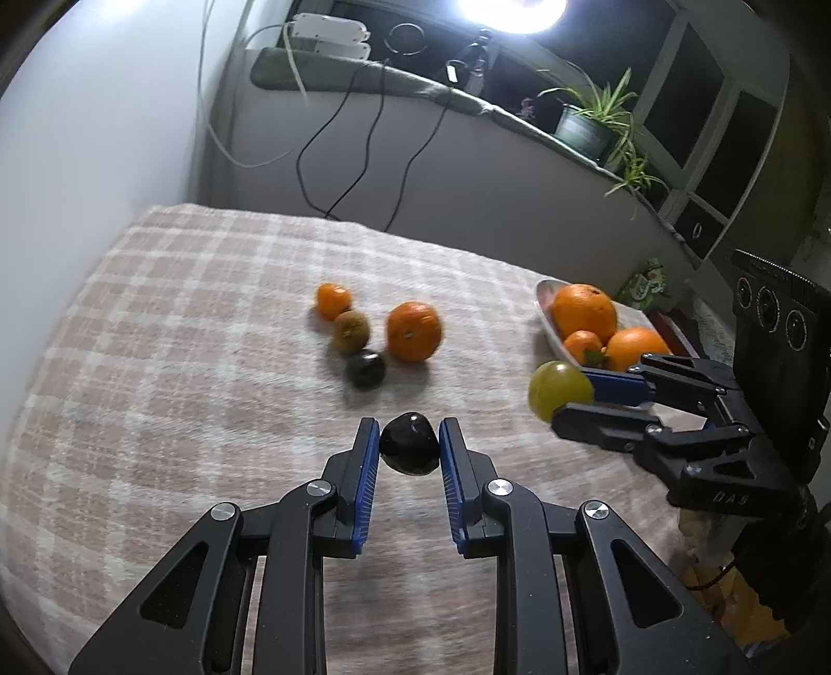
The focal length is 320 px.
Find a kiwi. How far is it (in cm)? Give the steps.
Pixel: (351, 331)
Edges: (333, 339), (370, 326)
Size in the image = √((370 − 333)² + (339 − 326)²) = 39 px
True size ≈ 2.5 cm
Distance = focal length × true size / size in the image = 320 × 2.5 / 39 = 20.5 cm
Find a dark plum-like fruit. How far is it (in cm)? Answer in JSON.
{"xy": [409, 450], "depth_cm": 11.5}
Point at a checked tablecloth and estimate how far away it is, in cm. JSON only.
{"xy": [182, 364], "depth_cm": 15.4}
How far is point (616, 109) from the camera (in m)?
0.51
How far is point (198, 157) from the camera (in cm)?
37.2
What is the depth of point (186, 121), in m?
0.28
